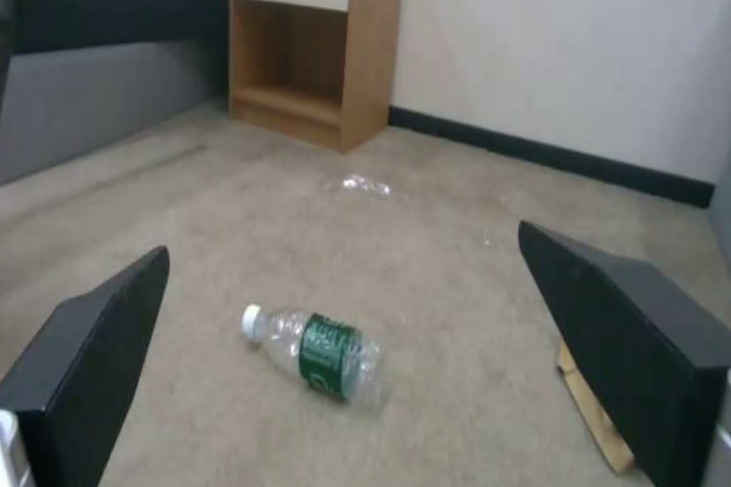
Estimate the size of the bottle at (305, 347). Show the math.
Real size: about 17.3 cm
Edges: (242, 324), (380, 376)
Size in pixels = sqrt((380 - 242)^2 + (376 - 324)^2) = 147 px
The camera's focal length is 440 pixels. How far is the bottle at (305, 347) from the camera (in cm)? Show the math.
Depth = focal length * real size / size in pixels = 440 * 17.3 / 147 = 51.8 cm
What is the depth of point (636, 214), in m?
1.00
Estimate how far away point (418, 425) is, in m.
0.48
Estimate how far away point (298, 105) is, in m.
1.24
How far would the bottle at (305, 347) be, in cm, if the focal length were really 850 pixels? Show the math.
Depth = focal length * real size / size in pixels = 850 * 17.3 / 147 = 100.0 cm
